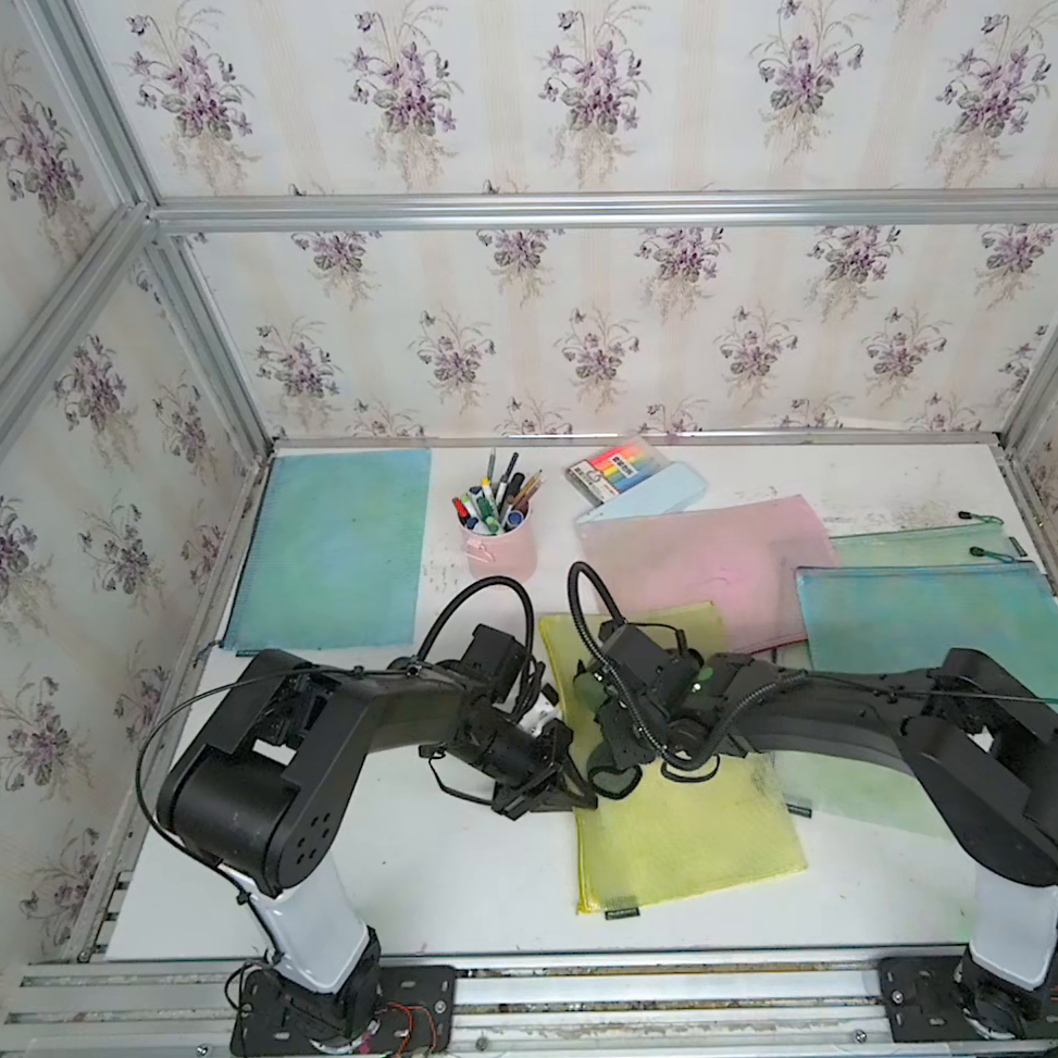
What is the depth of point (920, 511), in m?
1.154
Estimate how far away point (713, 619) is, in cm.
102.7
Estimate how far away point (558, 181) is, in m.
0.980
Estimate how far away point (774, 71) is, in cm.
88.7
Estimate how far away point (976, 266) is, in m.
1.073
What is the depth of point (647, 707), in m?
0.714
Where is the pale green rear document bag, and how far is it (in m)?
(965, 545), 1.106 m
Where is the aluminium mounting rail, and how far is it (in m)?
(129, 1015), 0.757 m
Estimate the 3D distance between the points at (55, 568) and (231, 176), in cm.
49.2
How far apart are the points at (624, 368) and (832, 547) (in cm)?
40.1
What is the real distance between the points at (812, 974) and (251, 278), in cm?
106.4
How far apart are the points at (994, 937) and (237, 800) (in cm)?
56.2
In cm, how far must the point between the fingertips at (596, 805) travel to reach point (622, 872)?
7.3
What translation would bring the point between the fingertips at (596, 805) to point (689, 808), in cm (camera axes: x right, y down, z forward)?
10.2, 0.4, 0.1
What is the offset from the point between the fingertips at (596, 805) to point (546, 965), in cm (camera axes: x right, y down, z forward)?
-4.7, 12.7, -8.3
